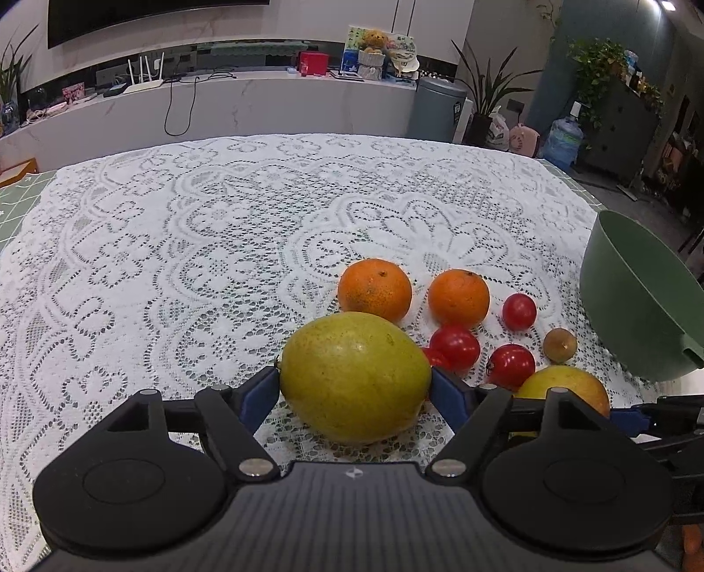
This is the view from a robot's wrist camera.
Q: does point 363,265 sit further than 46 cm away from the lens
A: No.
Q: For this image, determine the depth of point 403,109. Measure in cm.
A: 156.7 cm.
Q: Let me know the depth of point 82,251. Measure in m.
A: 0.223 m.
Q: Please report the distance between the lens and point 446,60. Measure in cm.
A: 161.4 cm.
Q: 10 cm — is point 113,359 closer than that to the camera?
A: No.
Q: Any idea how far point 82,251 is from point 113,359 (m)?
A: 0.137 m.
